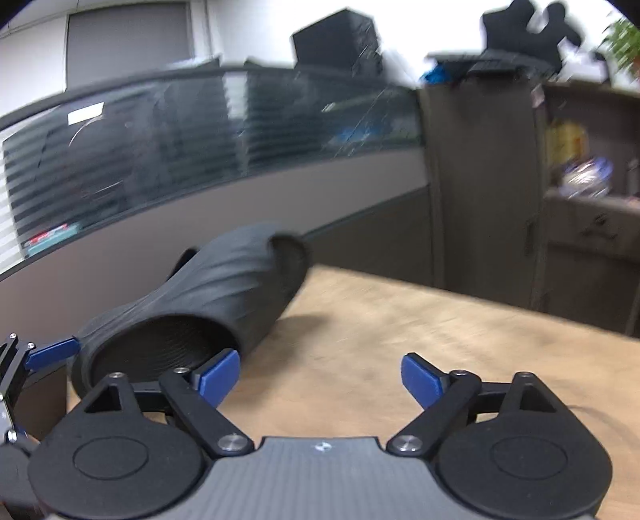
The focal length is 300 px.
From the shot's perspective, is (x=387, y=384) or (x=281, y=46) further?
(x=281, y=46)

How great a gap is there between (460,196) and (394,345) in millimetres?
843

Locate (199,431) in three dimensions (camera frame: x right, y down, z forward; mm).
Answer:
(-28, 34, 60)

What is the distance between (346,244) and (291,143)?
0.271m

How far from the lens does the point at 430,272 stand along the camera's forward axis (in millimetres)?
1111

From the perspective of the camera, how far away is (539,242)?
0.760 meters

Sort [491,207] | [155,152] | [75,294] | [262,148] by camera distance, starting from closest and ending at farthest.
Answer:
[75,294] → [155,152] → [262,148] → [491,207]

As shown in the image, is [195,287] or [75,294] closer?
[195,287]

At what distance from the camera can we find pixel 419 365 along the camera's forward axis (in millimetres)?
114

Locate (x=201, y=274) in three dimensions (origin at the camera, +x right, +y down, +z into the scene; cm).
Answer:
(-10.7, -1.1, 25.1)

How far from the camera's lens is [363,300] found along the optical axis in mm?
386

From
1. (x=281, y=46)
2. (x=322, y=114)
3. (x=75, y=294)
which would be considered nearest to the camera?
(x=75, y=294)

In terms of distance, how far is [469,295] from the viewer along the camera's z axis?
105.8 centimetres

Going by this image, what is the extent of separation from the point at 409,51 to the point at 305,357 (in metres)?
1.428

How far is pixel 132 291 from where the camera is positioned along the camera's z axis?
400mm

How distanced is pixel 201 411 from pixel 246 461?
0.024 meters

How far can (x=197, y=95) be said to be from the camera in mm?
398

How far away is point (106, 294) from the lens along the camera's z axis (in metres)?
0.370

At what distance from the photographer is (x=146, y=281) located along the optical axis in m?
0.414

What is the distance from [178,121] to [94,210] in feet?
0.636

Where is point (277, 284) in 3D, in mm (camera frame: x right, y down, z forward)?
(-43, -2, 294)

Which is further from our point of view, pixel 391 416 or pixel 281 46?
pixel 281 46

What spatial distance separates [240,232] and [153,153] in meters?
0.249
